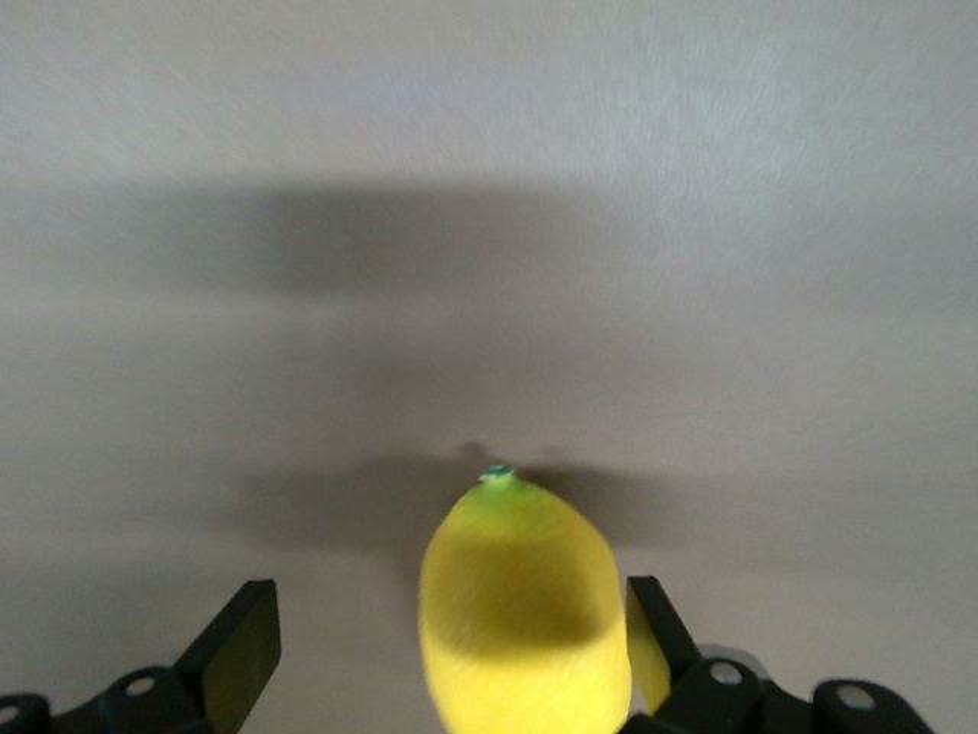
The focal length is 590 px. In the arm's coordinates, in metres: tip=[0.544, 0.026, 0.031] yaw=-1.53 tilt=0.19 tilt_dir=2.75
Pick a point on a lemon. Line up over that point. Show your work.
Lemon: at (521, 615)
Going straight down, the gripper lands at: (453, 584)
Offset right in the picture ≈ 0.019 m
Offset up in the picture ≈ 0.006 m, after correcting for the viewing angle (in raw pixels, the point is below the landing spot)
Picture right, in the arm's axes = (cos(yaw), sin(yaw)) = (cos(-1.53), sin(-1.53)) = (0.041, -0.999)
Picture up, in the arm's axes = (-sin(yaw), cos(yaw)) = (0.999, 0.041)
Move = offset right × picture right + offset up × picture up = 0.019 × (0.041, -0.999) + 0.006 × (0.999, 0.041) = (0.007, -0.019) m
New position = tip + move = (0.544, 0.026) + (0.007, -0.019) = (0.551, 0.007) m
Length of the move = √(0.007² + (-0.019)²) = 0.02025 m
Already lined up (within 0.02 m)? 0.02025 ≥ 0.02, so no
